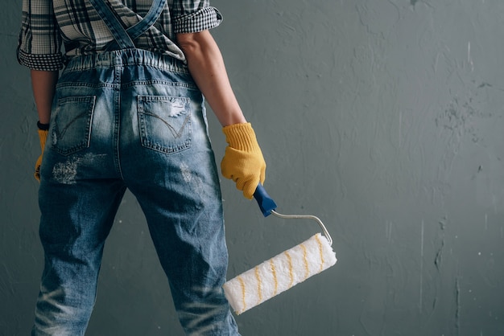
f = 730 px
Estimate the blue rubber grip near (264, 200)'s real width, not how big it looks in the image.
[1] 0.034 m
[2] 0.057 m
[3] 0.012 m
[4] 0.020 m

[1]

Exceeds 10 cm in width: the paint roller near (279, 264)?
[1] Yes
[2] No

[1]

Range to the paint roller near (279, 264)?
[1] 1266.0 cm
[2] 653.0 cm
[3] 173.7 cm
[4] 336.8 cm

[3]

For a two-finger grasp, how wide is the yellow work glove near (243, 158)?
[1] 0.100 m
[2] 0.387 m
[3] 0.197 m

[1]

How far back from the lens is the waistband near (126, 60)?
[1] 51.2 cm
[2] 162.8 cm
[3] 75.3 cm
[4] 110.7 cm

[2]

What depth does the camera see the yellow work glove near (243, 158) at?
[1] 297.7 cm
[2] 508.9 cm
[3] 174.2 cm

[3]

